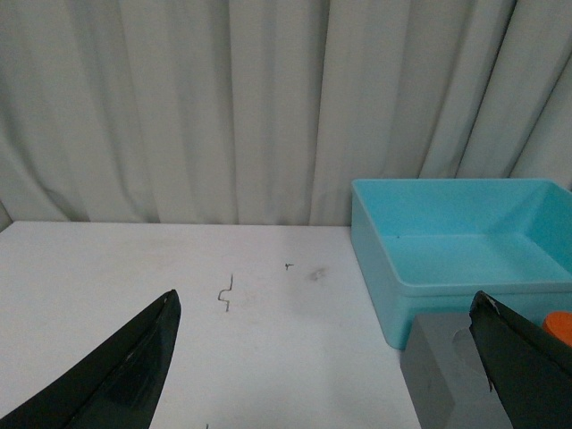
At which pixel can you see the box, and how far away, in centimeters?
(380, 255), 40.8 centimeters

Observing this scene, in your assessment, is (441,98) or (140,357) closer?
(140,357)

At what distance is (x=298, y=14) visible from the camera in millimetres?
426

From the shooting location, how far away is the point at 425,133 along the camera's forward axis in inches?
20.91

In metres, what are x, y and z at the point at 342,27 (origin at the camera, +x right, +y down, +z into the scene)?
(0.069, -0.232, 0.427)

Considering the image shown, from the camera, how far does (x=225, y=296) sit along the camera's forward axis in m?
0.474

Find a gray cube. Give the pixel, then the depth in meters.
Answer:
[442,376], 0.284 meters

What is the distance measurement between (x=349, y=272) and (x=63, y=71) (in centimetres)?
46.7

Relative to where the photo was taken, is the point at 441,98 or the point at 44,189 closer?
the point at 441,98

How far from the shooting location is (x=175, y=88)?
47.1 centimetres

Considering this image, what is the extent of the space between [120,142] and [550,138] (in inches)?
25.21

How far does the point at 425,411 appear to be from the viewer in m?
0.318

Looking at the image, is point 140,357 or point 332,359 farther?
point 332,359

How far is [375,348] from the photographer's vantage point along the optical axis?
15.94 inches

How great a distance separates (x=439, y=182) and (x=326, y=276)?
227 mm

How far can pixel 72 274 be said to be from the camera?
0.507 metres

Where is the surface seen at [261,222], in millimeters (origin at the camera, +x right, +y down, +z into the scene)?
(-41, 5, 616)

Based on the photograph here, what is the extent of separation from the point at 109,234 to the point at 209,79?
30.7 centimetres

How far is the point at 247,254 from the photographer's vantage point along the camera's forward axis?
0.549m
